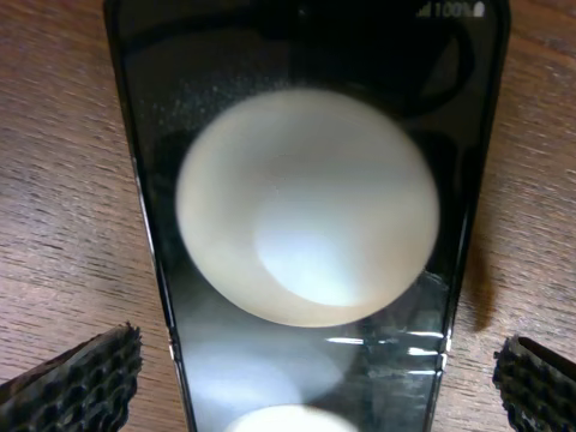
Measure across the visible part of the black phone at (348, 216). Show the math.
Real span ≈ 7.6 cm
Opposite edges: (144, 216), (473, 216)
Span in pixels = 473 - 144 = 329 px
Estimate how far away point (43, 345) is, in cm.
11.6
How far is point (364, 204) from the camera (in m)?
0.083
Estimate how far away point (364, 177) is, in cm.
8.1
